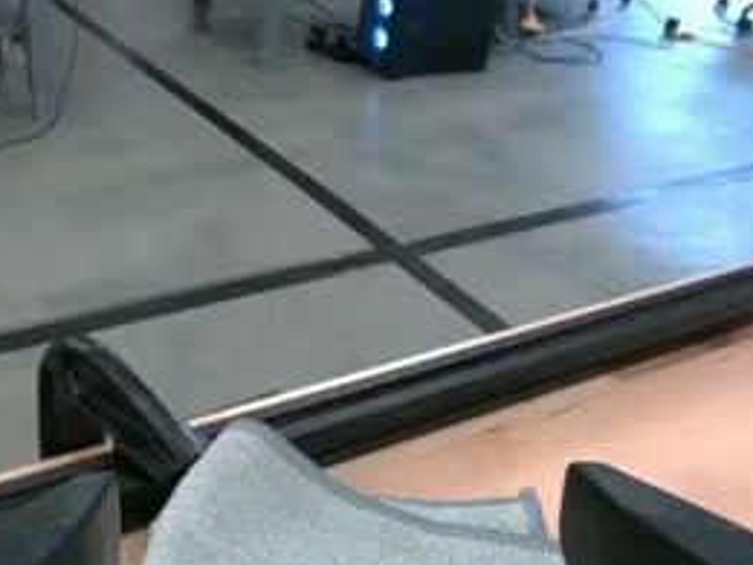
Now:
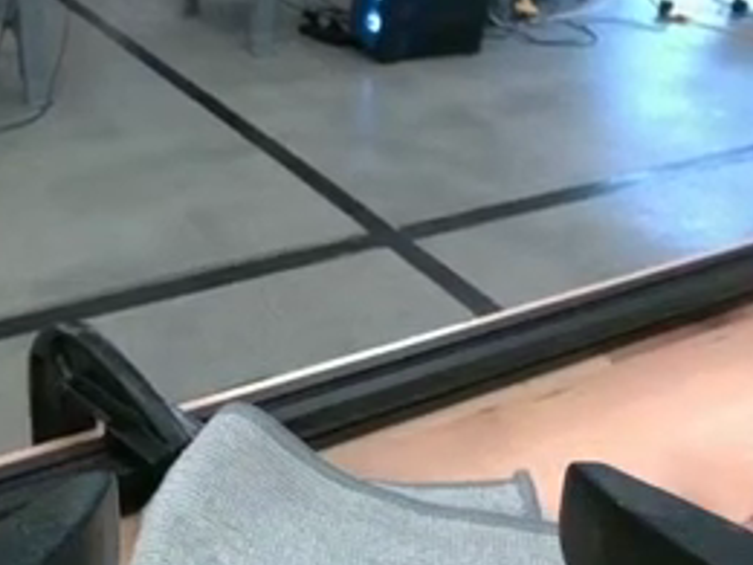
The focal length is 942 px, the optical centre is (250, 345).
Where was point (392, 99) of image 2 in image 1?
[399, 115]
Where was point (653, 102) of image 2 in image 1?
[659, 120]
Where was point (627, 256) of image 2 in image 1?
[634, 274]
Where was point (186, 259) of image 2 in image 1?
[192, 273]
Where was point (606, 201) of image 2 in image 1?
[613, 218]
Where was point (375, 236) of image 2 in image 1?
[381, 251]
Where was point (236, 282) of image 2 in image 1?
[241, 296]
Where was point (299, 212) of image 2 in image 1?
[306, 228]
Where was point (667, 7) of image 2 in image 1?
[673, 25]
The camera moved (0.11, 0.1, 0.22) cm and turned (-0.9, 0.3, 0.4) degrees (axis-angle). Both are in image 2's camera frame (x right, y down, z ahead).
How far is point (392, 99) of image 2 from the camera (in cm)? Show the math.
In image 1: (399, 115)
Lens distortion: small
Without the rotation = (399, 115) rotated by (0.9, -0.3, -0.4) degrees = (393, 98)
Shift in x = 393 - 392 = 1 px, too small to triangulate
Depth by eye: about 298.9 cm
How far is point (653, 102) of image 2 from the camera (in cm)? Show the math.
In image 1: (659, 120)
Lens distortion: small
Without the rotation = (659, 120) rotated by (0.9, -0.3, -0.4) degrees = (653, 102)
Shift in x = 653 - 653 = 0 px, too small to triangulate
Depth by eye: about 310.0 cm
